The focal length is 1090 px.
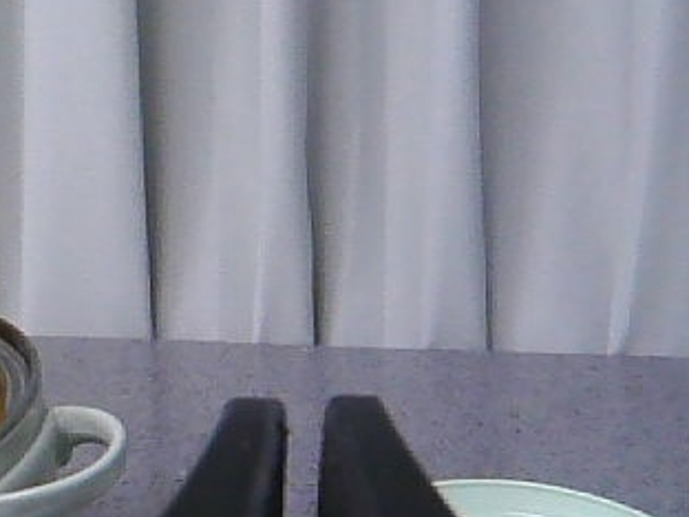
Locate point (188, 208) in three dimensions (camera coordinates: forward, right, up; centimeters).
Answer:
(81.3, -11.6, 3.7)

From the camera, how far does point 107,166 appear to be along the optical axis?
0.783 m

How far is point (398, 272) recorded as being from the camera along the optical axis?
81.4cm

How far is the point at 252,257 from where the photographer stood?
2.667 feet

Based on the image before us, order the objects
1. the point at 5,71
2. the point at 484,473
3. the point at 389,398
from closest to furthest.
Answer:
the point at 484,473 → the point at 389,398 → the point at 5,71

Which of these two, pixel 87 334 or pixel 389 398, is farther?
pixel 87 334

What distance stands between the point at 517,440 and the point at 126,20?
0.384 meters

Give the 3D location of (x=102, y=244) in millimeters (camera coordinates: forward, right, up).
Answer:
(805, -179, 10)

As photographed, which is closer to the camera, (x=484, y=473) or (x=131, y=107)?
(x=484, y=473)

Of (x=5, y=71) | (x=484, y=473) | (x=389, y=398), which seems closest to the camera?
(x=484, y=473)

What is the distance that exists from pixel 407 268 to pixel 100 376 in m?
0.233

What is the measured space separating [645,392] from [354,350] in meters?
0.205

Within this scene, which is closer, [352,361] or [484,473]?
[484,473]

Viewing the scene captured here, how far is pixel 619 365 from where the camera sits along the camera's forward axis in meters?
0.787

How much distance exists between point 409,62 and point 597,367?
251mm

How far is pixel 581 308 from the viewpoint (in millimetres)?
812

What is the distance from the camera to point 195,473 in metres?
0.098

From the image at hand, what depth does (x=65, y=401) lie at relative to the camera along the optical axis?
0.721 meters

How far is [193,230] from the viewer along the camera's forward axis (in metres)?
0.818

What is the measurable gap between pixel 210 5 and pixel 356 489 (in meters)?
0.707

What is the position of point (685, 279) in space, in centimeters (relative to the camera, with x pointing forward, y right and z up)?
(79.3, 24.2, -1.5)

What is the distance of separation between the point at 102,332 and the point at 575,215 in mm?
363

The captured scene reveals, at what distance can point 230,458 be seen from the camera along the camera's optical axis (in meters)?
0.101
